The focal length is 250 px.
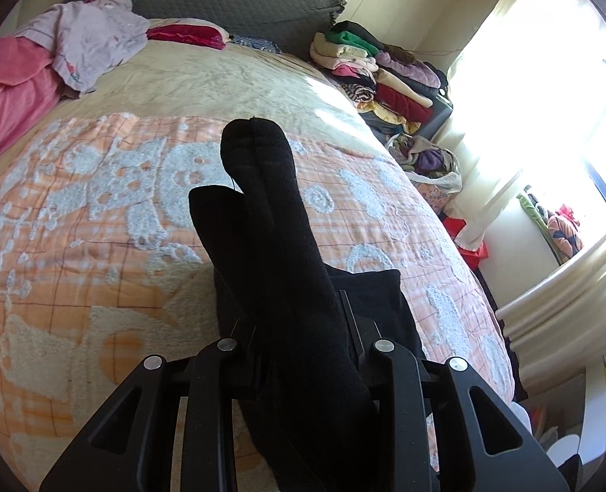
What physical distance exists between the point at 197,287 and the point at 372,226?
1.051 ft

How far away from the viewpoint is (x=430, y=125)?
151.8cm

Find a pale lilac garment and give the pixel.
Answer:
[91, 44]

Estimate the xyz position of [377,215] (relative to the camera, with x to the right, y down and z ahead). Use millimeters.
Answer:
(148, -61, 474)

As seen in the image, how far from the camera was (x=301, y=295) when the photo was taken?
0.280ft

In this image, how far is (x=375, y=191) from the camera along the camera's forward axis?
543 mm

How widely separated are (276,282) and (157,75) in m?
0.80

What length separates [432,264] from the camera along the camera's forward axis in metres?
0.46

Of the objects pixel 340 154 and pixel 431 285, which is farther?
pixel 340 154

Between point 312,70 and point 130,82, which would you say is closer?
point 130,82

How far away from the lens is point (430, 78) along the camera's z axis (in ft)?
4.39

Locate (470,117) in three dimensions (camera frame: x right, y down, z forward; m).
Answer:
(1.224, -0.926, 1.321)

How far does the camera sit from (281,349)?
80mm

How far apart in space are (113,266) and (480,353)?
60.6 centimetres

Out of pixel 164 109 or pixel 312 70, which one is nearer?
pixel 164 109

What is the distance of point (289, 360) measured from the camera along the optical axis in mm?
77

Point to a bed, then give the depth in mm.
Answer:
[207,84], 568 mm

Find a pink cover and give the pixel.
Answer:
(12,92)

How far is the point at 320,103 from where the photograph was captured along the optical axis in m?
0.81

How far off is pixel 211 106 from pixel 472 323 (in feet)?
2.48
